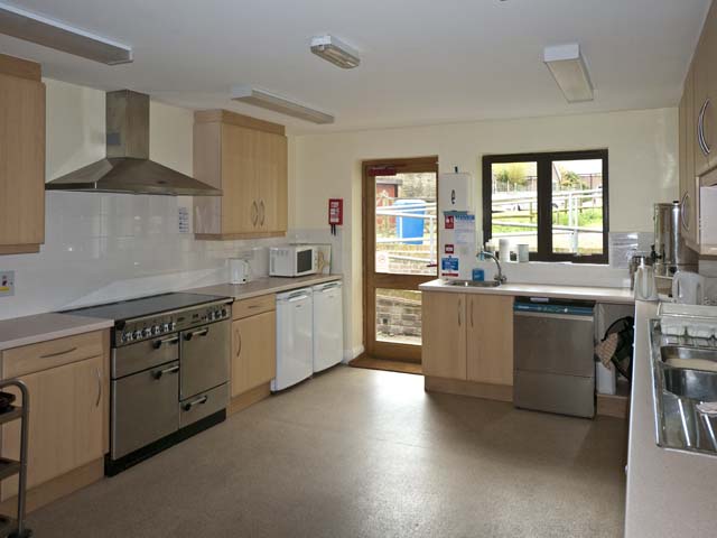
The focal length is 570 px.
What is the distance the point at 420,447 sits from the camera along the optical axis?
3861 millimetres

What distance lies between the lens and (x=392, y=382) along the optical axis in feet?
17.7

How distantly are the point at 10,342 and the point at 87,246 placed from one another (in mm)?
1196

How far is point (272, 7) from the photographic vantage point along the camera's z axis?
8.06 feet

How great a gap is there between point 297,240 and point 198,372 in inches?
98.0

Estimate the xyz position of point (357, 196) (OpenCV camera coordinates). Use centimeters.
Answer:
(-1, -78, 609)

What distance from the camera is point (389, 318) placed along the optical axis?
20.4ft

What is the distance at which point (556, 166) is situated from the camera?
5133mm

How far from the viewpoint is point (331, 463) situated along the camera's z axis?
361 centimetres

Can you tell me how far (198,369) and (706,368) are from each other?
311cm

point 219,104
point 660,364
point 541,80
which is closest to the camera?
point 660,364

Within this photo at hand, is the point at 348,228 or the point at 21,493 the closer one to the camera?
the point at 21,493

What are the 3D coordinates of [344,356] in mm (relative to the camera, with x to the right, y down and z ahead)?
(-149, 938, 6055)

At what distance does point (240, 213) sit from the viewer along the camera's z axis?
486cm

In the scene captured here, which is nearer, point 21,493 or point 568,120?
point 21,493

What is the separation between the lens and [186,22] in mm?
2646

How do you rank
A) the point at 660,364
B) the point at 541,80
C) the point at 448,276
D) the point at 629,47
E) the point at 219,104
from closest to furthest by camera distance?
the point at 660,364 < the point at 629,47 < the point at 541,80 < the point at 219,104 < the point at 448,276

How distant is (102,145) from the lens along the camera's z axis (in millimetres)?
4000

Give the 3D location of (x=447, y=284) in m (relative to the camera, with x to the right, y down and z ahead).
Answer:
(0.83, 0.14, 5.28)

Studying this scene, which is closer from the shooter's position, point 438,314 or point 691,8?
point 691,8

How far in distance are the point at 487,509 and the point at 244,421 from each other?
2057 millimetres

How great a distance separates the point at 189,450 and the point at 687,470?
3.23m

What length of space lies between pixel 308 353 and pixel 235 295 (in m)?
1.19
